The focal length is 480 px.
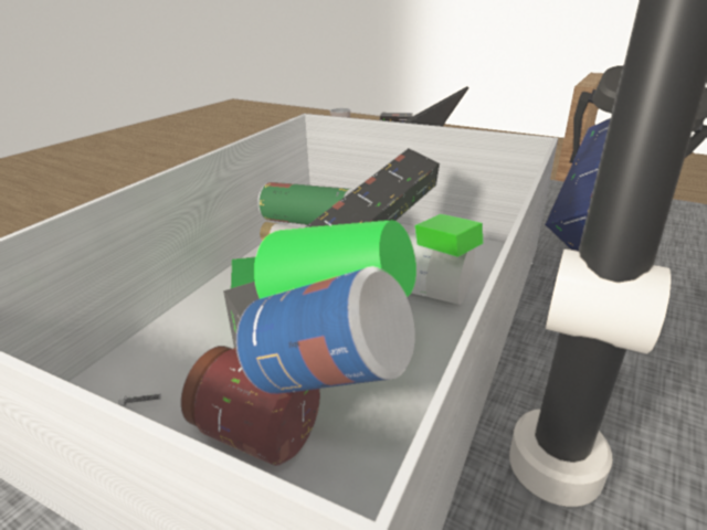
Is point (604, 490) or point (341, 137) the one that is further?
point (341, 137)

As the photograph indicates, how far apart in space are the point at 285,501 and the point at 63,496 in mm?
240

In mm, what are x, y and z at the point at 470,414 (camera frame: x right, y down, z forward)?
(89, 115, 366)

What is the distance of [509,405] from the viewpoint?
1.503ft

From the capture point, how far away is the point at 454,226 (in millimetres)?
546

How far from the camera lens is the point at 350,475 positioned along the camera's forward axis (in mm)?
393

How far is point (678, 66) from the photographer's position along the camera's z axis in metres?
0.251

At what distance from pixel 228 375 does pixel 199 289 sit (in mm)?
283

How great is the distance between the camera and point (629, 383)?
48.0 cm

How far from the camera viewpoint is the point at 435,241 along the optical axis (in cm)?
55.3

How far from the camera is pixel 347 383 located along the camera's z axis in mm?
313

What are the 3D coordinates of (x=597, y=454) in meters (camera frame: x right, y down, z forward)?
(0.188, 0.146, 0.368)

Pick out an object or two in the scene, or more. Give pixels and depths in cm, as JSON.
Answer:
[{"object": "box", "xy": [450, 234], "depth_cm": 53.0}, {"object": "can", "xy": [297, 201], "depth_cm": 60.9}]

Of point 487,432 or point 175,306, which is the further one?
point 175,306

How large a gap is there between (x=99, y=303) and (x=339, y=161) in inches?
17.40

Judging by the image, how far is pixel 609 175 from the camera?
28.2cm

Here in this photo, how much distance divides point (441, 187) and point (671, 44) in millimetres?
496

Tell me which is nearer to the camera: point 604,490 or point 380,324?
point 380,324
